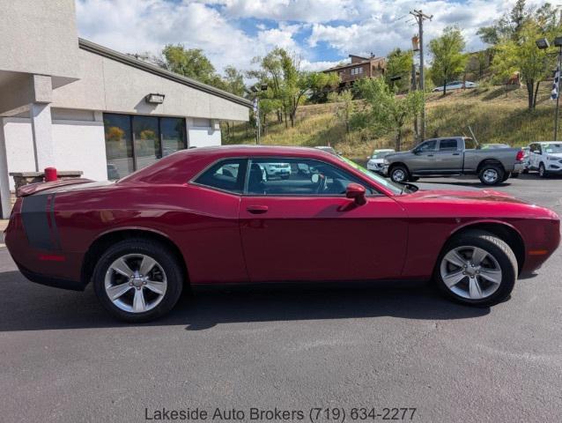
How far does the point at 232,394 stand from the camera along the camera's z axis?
2652 millimetres

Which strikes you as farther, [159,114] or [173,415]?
[159,114]

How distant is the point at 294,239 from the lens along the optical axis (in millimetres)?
3658

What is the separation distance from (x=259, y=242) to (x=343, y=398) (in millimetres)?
1514

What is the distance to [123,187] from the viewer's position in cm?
379

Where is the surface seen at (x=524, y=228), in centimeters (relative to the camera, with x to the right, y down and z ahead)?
(226, 16, 383)

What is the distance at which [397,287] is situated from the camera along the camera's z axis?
388 cm

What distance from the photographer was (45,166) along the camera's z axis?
847 cm

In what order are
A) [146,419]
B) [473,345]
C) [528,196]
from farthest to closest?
[528,196], [473,345], [146,419]

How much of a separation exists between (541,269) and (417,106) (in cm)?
2489

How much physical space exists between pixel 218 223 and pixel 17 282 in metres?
3.14

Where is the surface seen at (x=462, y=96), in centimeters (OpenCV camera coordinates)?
(1900, -1201, 4312)

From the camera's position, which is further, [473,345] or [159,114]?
[159,114]

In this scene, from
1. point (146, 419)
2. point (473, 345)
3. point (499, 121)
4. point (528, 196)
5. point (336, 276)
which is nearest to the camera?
point (146, 419)

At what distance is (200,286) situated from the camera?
378cm

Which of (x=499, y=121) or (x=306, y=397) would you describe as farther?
(x=499, y=121)

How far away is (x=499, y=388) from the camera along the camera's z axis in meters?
2.64

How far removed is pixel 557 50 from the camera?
26.5 metres

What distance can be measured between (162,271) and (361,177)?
6.58 ft

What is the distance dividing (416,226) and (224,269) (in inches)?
69.7

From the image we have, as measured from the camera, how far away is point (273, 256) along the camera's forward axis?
12.1ft

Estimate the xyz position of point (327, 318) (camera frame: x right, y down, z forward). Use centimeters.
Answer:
(42, 97, 374)

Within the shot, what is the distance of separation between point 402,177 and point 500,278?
13421 millimetres
